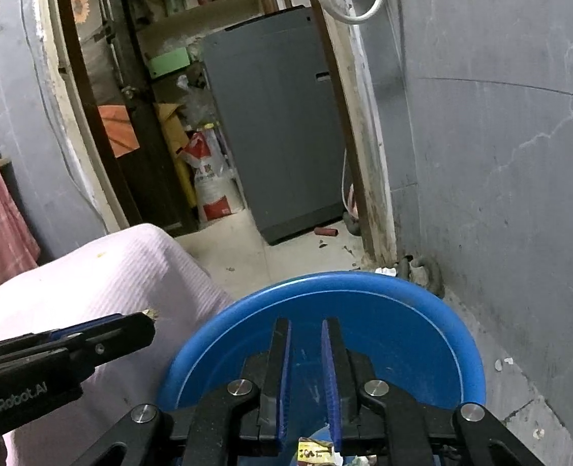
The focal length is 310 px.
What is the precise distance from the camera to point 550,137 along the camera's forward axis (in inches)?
12.44

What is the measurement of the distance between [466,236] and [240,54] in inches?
34.78

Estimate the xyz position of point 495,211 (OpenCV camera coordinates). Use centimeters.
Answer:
(40.6, -4.6, 50.8)

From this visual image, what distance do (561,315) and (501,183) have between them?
0.263 metres

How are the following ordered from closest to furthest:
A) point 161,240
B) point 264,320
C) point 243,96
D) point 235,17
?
point 264,320
point 161,240
point 243,96
point 235,17

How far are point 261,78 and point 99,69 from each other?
939mm

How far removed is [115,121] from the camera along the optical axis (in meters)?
1.322

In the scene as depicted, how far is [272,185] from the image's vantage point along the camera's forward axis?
114.8 centimetres

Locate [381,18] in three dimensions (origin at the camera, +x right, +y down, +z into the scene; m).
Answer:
(0.223, -0.528, 0.606)

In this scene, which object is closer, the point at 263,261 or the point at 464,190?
the point at 464,190

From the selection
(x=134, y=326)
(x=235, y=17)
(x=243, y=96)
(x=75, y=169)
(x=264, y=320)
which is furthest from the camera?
(x=235, y=17)

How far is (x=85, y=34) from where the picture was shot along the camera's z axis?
1107mm

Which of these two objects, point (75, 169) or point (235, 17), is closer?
point (75, 169)

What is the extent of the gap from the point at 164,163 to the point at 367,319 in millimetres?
1434

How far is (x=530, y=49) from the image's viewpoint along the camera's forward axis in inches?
11.11

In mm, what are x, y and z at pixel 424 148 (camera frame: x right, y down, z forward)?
(343, -216, 709)

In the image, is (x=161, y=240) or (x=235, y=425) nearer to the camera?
(x=235, y=425)

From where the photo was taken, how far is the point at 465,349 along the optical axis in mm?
188

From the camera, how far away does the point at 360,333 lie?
12.45 inches

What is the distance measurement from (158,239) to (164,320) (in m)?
0.108

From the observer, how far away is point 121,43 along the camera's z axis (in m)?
1.177

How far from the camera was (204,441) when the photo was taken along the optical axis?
0.054 meters

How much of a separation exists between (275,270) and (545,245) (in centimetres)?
87.8
